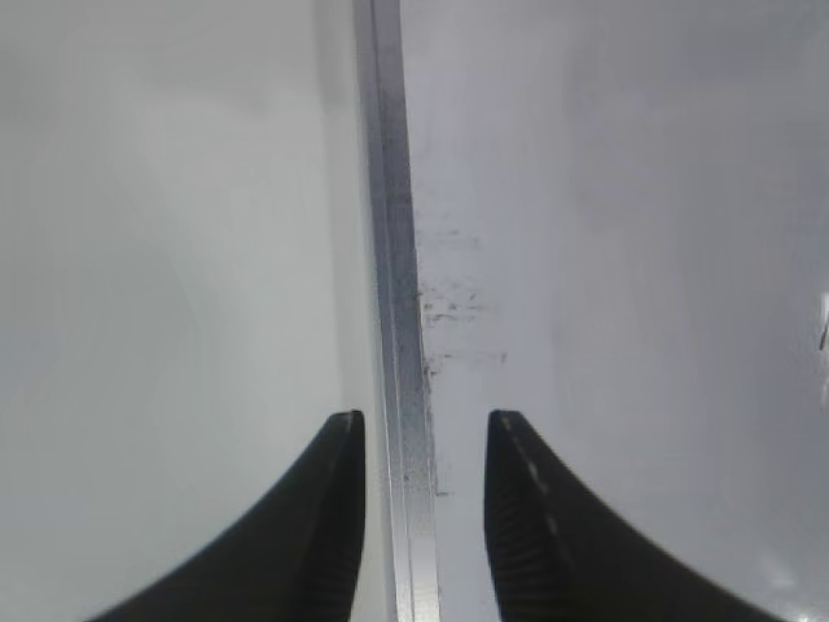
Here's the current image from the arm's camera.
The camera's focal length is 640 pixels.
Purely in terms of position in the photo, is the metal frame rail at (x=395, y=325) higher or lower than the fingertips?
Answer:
higher
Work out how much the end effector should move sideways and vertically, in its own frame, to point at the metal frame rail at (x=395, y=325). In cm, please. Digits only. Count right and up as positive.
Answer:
(-1.1, -3.0)
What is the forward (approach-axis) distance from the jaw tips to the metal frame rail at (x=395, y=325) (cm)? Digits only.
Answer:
13.4
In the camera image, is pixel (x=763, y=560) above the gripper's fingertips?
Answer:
no
